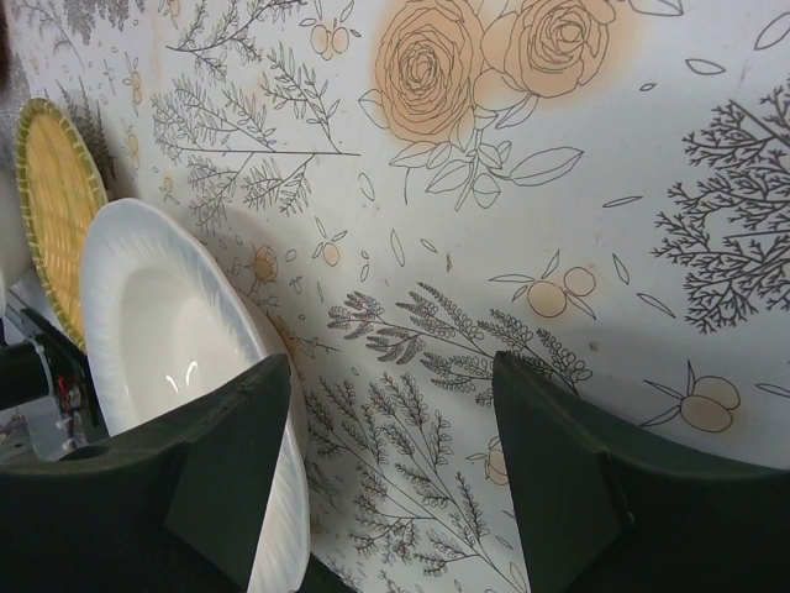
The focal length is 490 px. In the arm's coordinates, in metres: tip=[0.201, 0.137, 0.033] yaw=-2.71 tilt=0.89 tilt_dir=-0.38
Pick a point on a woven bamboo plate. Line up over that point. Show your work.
Woven bamboo plate: pixel (62, 190)
Spot straight below the gripper: (437, 342)
Error right in the picture: about -0.326 m
Error up in the picture: about 0.042 m
Picture right, in the arm's axes = (cos(yaw), sin(yaw)) = (cos(-2.71), sin(-2.71)) = (-0.908, -0.418)
Picture up, in the arm's axes = (-sin(yaw), cos(yaw)) = (0.418, -0.908)
Move = error right * picture right + error up * picture up = -0.326 * (-0.908, -0.418) + 0.042 * (0.418, -0.908) = (0.314, 0.098) m
Goal = tip + move = (0.201, 0.137) + (0.314, 0.098) = (0.515, 0.235) m
Length of the move = sqrt(0.314^2 + 0.098^2) = 0.329 m
Already lined up (within 0.02 m)? 0.329 >= 0.02, so no
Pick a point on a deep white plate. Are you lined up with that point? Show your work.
Deep white plate: pixel (170, 332)
Spot straight below the gripper: (437, 342)
Error right in the picture: about -0.173 m
Error up in the picture: about -0.032 m, after correcting for the viewing angle (in raw pixels, the point is above the landing spot)
Picture right, in the arm's axes = (cos(yaw), sin(yaw)) = (cos(-2.71), sin(-2.71)) = (-0.908, -0.418)
Picture up, in the arm's axes = (-sin(yaw), cos(yaw)) = (0.418, -0.908)
Move = error right * picture right + error up * picture up = -0.173 * (-0.908, -0.418) + (-0.032) * (0.418, -0.908) = (0.144, 0.101) m
Goal = tip + move = (0.201, 0.137) + (0.144, 0.101) = (0.345, 0.238) m
Length of the move = sqrt(0.144^2 + 0.101^2) = 0.176 m
Lined up (within 0.02 m)? 0.176 >= 0.02, so no
